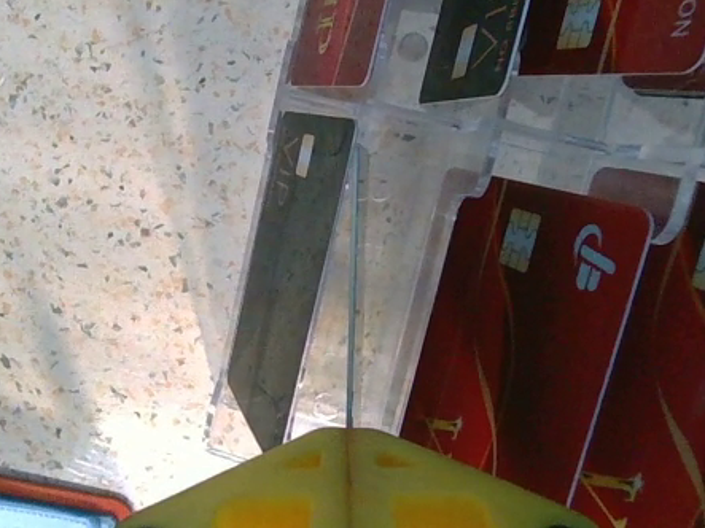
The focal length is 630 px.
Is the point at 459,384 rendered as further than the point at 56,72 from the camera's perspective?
No

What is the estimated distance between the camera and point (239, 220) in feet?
0.629

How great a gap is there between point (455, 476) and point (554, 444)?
3.5 cm

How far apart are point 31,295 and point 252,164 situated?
0.086 meters

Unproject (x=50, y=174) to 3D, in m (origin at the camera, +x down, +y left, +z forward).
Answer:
(-0.029, 0.097, 0.195)

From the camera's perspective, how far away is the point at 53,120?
19.2 cm

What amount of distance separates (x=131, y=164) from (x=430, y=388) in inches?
4.66

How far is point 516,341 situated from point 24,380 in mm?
170

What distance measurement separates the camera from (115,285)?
199mm

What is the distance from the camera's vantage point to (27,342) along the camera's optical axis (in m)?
0.205

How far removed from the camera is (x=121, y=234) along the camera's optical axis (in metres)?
0.196

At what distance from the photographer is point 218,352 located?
0.200 m

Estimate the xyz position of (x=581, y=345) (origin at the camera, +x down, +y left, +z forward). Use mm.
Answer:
(13, -37, 101)

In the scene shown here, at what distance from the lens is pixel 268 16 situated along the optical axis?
0.595ft

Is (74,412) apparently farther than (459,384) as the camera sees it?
Yes

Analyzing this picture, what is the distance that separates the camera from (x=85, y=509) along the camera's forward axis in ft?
0.686

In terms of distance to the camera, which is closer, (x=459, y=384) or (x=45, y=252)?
(x=459, y=384)
